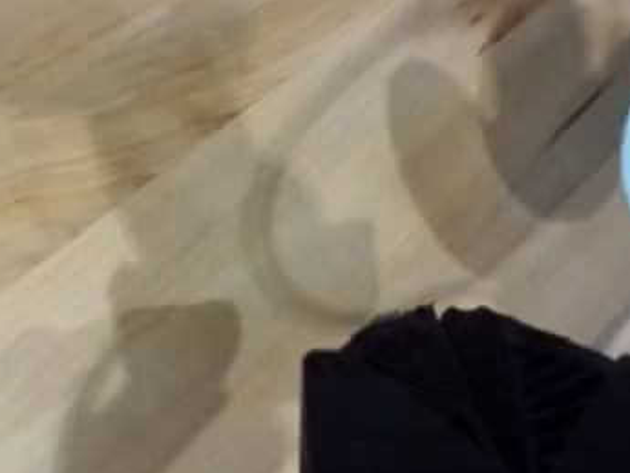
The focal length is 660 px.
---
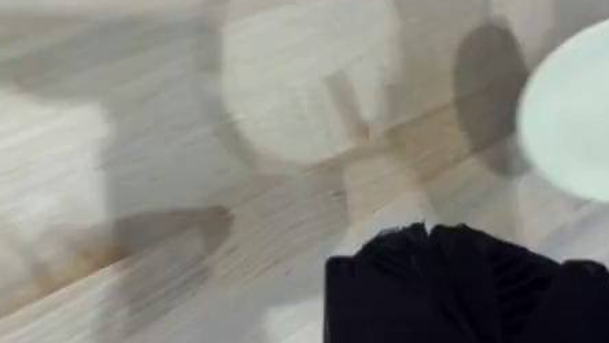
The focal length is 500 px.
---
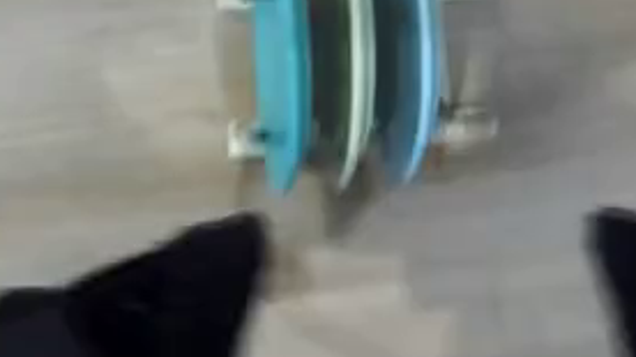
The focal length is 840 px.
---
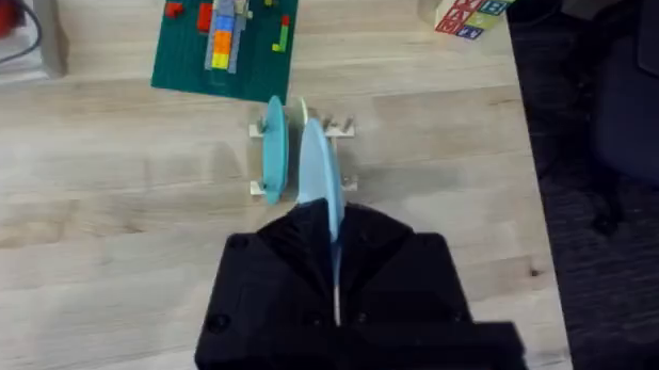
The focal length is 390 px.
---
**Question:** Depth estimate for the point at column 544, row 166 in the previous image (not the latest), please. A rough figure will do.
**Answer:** The point at column 544, row 166 in the previous image (not the latest) sits about 16 in away.

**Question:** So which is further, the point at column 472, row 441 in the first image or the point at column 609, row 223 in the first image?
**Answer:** The point at column 609, row 223 in the first image.

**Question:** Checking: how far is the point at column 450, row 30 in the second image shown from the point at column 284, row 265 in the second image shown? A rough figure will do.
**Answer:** Roughly 7 in.

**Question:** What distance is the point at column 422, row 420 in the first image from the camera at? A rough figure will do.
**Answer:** Estimated at 6 in.

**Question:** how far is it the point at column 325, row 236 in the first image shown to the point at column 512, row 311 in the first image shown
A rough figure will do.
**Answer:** About 5 in.

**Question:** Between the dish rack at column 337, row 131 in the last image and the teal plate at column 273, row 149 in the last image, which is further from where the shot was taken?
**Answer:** The dish rack is further away.

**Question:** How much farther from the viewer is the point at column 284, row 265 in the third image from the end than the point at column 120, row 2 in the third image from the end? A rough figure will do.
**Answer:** Close to 2 in.

